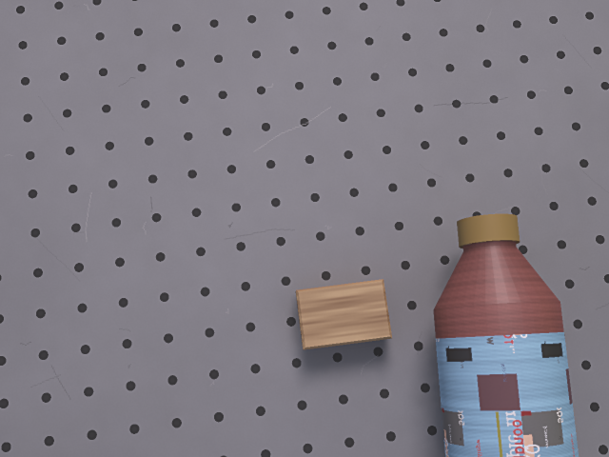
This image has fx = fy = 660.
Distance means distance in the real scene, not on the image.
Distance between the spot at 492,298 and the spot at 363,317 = 6.9 centimeters
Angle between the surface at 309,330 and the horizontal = 0 deg
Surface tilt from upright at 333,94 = 90 deg
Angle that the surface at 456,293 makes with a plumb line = 26 deg
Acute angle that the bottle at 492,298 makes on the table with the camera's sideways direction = 87 deg
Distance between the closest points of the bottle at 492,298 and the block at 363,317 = 2.2 centimeters
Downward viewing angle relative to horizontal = 80 deg
